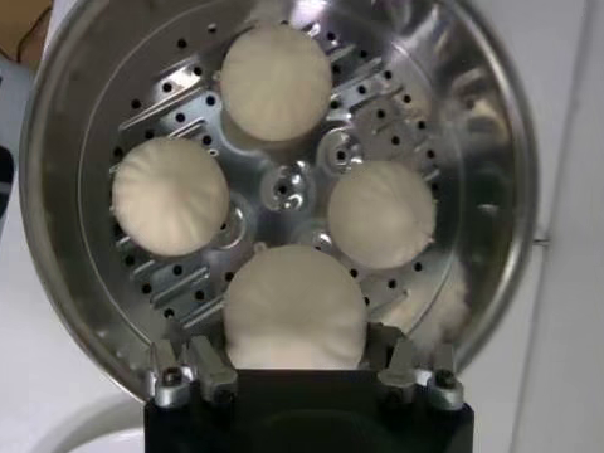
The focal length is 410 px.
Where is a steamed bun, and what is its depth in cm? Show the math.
Pixel: (171, 189)
Edges: (170, 139), (170, 256)
Span in the image = 256 - 139 = 117 px
Real span ~ 7.3 cm
Depth = focal length * real span / span in the image = 410 * 7.3 / 117 = 25.6 cm
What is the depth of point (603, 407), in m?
0.389
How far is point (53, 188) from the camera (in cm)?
23.5
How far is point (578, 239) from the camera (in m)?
0.454
